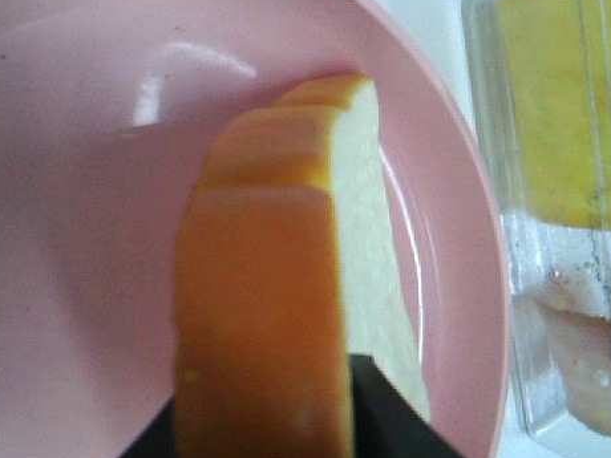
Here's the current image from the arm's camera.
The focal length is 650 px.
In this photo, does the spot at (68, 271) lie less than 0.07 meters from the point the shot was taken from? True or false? False
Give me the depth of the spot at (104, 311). Approximately 0.154 meters
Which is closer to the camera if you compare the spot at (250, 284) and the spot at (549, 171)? The spot at (250, 284)
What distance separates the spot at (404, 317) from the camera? Approximately 0.205 meters
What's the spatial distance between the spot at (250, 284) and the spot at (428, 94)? Approximately 0.126 meters
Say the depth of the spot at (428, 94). Approximately 0.181 meters
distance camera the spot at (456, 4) Approximately 0.229 meters
